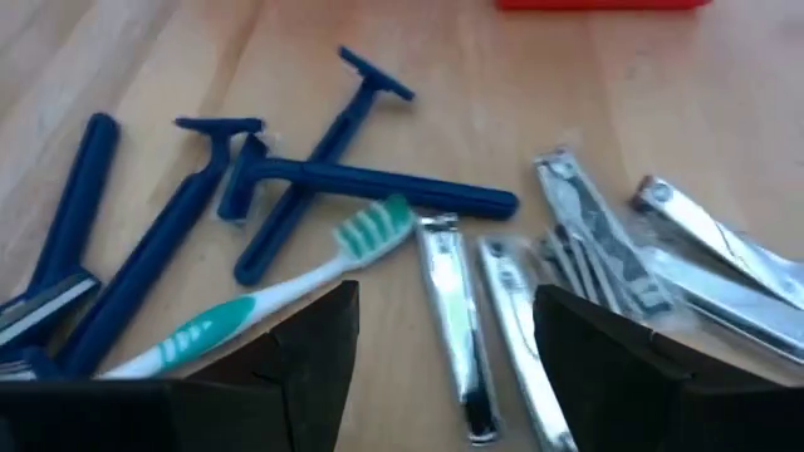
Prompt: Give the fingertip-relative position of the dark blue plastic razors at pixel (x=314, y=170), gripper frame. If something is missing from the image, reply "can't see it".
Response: 44 millimeters to the left, 22 millimeters up, 54 millimeters forward

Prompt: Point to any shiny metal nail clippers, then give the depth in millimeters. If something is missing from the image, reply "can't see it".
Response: (x=459, y=329), 135 millimeters

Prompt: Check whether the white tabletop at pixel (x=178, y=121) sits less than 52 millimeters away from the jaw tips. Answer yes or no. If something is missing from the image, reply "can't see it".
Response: can't see it

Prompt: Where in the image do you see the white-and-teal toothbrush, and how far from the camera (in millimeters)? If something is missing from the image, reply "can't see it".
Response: (x=271, y=291), 141 millimeters

